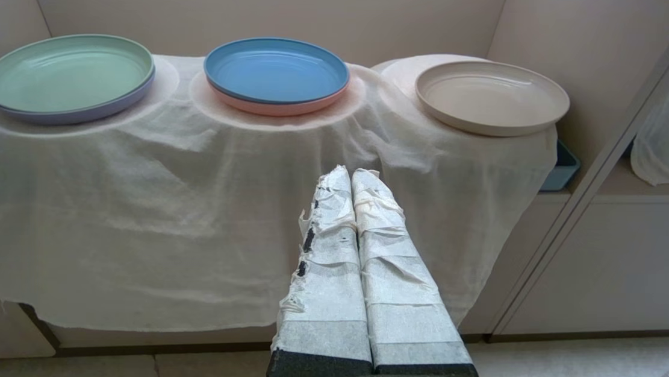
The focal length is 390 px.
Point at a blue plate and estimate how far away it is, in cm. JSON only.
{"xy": [267, 69], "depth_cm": 57.1}
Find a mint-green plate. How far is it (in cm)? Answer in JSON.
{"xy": [67, 73], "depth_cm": 52.4}
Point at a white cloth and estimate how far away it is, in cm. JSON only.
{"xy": [131, 209], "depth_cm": 45.0}
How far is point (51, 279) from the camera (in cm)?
48.5
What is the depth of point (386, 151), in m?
0.496
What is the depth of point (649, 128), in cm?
56.4
